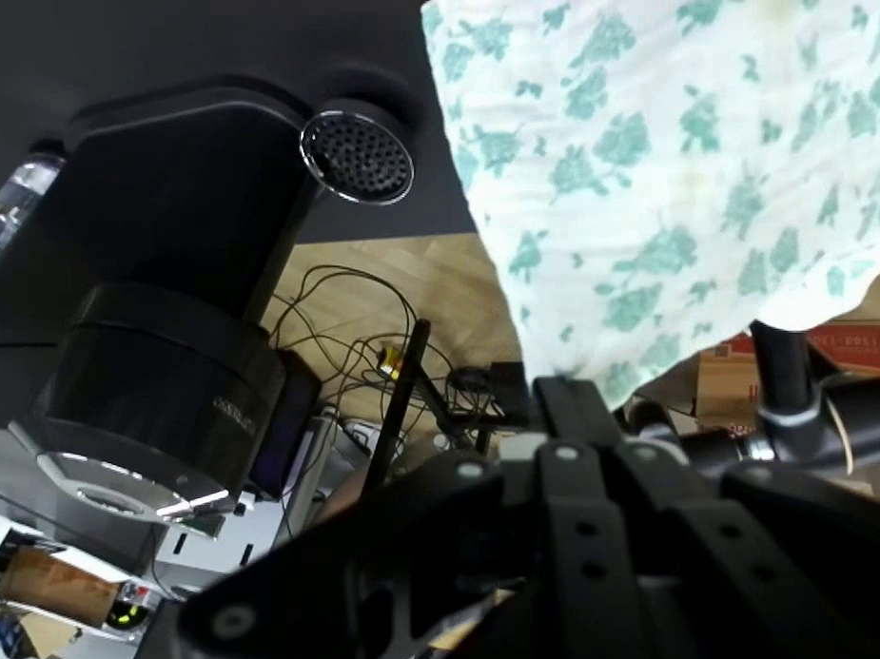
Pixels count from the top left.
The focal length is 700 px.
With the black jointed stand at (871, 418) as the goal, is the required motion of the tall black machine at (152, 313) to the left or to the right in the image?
right
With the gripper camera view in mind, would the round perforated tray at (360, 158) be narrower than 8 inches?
yes
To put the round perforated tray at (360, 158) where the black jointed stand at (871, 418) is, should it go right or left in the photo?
right
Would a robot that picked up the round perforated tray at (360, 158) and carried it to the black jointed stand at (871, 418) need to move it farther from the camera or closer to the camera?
closer
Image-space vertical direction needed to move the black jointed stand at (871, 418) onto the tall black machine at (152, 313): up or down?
up
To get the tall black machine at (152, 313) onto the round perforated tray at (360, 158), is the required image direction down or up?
up
